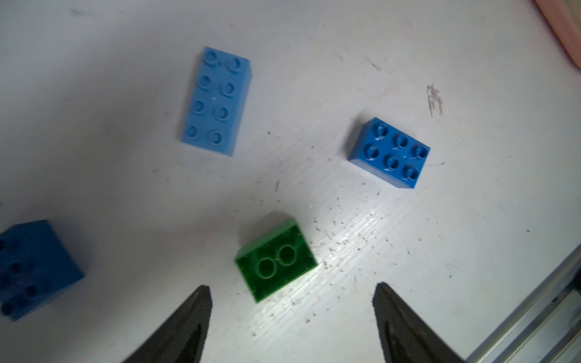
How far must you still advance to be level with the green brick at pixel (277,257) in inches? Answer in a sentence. The remaining forward travel before the fingers are even with the green brick at pixel (277,257) is 1.5 inches.
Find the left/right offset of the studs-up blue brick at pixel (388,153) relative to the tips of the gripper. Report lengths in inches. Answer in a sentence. The off-center distance of the studs-up blue brick at pixel (388,153) from the gripper centerline is 2.8 inches right.
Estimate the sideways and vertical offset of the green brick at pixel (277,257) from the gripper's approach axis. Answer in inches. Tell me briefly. Move the gripper 0.3 inches left and 0.8 inches down.
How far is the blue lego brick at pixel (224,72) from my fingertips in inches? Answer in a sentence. The distance from the fingertips to the blue lego brick at pixel (224,72) is 5.3 inches.
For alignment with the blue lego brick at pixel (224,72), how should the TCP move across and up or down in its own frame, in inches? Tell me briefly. The gripper should go 1.7 inches left and 3.4 inches up.
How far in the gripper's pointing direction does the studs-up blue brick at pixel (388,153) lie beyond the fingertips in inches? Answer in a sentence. The approach-axis offset between the TCP and the studs-up blue brick at pixel (388,153) is 3.0 inches.
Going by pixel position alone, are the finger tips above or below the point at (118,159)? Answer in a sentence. The finger tips appear below the point at (118,159) in the shot.
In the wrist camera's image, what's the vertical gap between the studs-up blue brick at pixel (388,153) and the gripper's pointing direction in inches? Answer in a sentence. In the gripper's frame, the studs-up blue brick at pixel (388,153) sits relative to its pointing line, up or down, at 1.4 inches up.
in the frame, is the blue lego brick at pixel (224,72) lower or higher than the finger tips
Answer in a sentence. The blue lego brick at pixel (224,72) is higher in the frame.
